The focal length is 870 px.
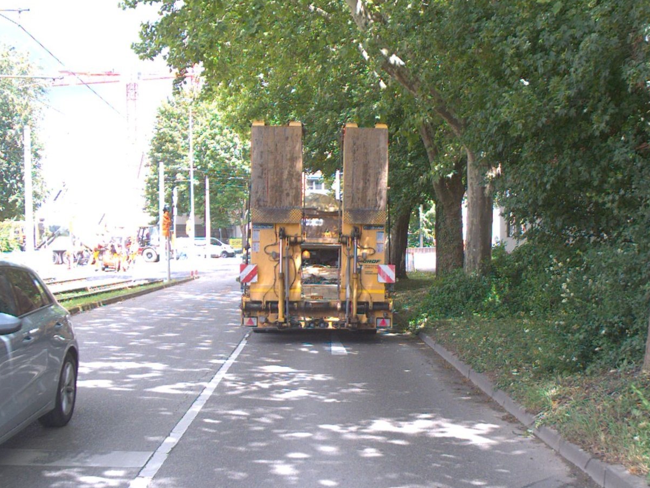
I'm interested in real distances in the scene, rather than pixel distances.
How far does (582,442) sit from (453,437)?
1.19m

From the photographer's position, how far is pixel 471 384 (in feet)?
33.0

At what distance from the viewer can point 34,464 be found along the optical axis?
6.09 metres

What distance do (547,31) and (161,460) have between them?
488cm

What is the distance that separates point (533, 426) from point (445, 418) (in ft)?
2.81

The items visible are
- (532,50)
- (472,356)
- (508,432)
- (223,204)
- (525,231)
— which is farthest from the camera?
(223,204)

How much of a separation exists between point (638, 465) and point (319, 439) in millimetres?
2622

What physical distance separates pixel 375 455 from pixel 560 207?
14.5 ft

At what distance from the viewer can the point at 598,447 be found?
19.6ft

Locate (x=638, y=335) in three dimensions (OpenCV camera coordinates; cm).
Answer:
(292, 81, 804)

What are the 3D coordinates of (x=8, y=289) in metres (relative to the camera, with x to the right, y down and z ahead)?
(-2.33, 0.32, 6.43)

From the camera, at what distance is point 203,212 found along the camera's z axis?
77.8m

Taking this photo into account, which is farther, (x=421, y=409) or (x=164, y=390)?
(x=164, y=390)

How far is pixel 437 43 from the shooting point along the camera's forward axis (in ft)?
32.3

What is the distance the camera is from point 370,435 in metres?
7.15

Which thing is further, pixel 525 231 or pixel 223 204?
pixel 223 204

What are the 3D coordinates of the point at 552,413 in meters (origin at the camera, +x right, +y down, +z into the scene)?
(1.88, 1.33, 7.13)

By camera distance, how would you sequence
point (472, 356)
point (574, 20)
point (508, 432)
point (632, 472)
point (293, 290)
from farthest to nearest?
point (293, 290)
point (472, 356)
point (574, 20)
point (508, 432)
point (632, 472)

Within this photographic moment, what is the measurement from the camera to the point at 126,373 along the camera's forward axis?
10671 mm

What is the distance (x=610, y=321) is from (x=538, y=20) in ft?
9.14

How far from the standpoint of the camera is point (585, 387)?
746cm

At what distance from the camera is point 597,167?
8.61m

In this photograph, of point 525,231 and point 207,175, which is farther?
point 207,175
